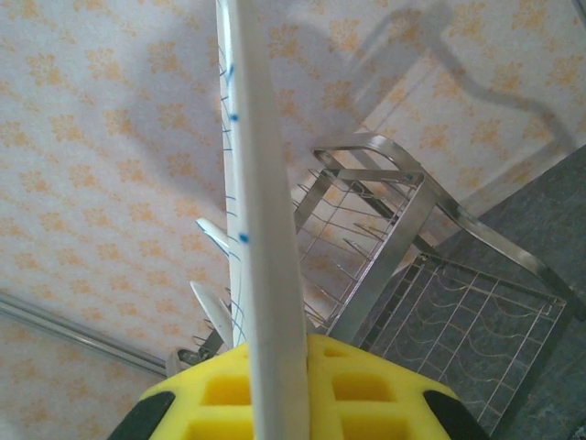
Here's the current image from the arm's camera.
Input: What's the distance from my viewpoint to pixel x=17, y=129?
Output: ~61.1 centimetres
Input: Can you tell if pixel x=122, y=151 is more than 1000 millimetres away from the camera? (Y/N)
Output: N
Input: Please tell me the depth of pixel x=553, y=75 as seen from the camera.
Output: ~58.9 centimetres
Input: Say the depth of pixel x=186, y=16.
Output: ~52.2 centimetres
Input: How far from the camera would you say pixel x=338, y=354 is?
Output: ~7.9 centimetres
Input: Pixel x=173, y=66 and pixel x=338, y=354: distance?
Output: ~58.8 centimetres
